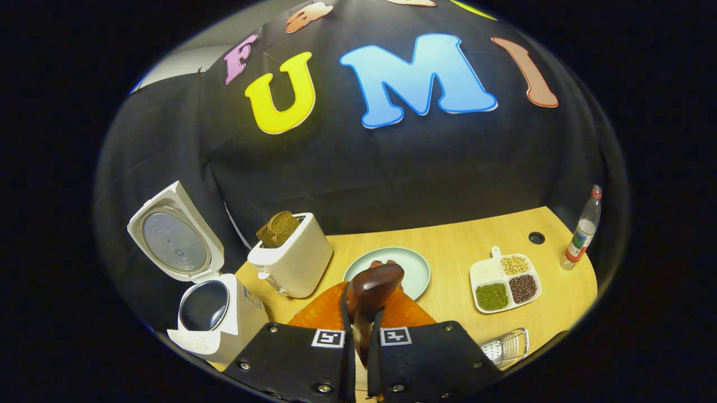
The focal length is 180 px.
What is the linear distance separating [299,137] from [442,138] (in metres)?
0.377

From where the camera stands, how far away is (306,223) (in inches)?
16.58

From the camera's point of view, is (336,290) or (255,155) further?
(255,155)

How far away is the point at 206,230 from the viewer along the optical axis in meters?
0.274

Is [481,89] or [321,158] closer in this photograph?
[481,89]

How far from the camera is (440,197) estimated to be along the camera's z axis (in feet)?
1.414

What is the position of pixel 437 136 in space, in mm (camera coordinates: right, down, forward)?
(179, -177, 357)

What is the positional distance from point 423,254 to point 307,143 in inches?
18.02

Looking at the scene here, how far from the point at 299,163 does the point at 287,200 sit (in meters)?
0.160

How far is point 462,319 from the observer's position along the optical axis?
22.3 centimetres

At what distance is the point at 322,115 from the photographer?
41.2 cm

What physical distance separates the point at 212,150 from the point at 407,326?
90.6cm

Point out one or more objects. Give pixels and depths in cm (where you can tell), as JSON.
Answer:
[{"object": "toaster", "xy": [291, 260], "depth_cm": 34.9}, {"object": "wire basket", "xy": [507, 347]}, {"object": "spoon", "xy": [371, 286], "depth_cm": 8.3}, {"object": "tabletop", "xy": [448, 240], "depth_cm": 42.0}, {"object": "cooker", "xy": [215, 313]}, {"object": "bottle", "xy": [581, 232]}]

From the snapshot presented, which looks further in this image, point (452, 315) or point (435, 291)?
point (435, 291)

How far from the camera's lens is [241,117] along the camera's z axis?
1.516ft

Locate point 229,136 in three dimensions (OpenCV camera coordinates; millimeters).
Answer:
(-495, -294, 502)

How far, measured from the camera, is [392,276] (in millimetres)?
88

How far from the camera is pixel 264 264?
0.312m
